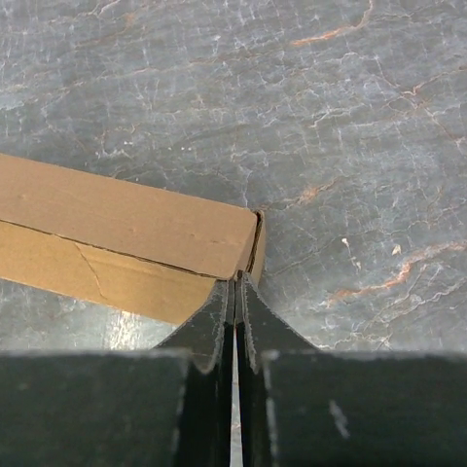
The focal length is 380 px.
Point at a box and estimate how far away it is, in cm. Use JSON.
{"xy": [131, 247], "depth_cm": 16.7}
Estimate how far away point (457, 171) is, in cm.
36.5
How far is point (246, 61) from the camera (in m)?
0.40
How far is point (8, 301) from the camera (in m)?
0.37
